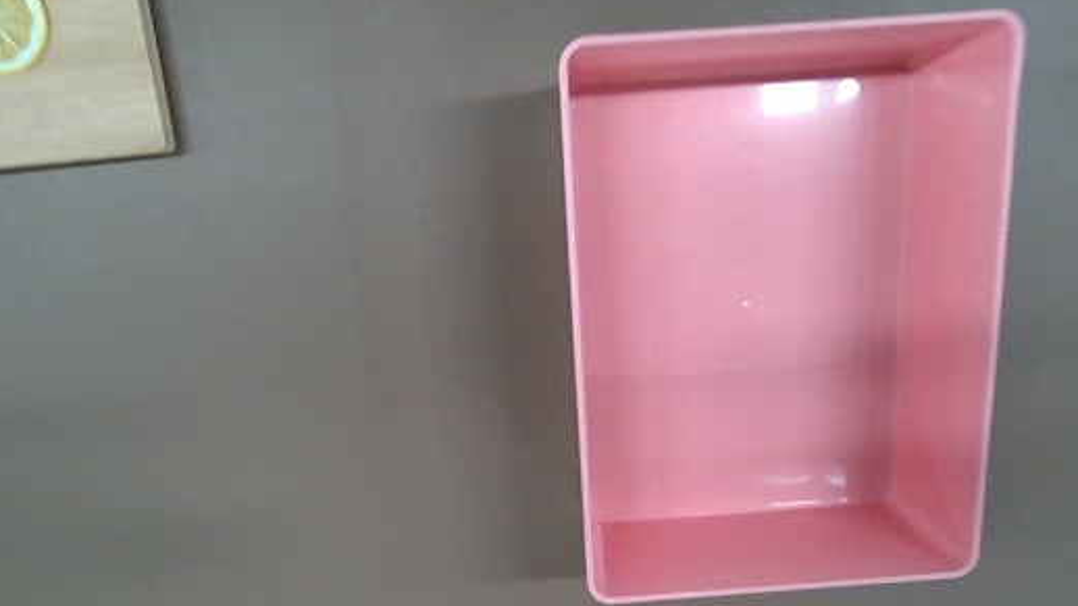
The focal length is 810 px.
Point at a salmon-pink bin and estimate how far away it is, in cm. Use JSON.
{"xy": [791, 190], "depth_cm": 52.9}
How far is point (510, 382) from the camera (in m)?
0.559
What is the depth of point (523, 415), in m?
0.565
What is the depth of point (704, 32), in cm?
41.1
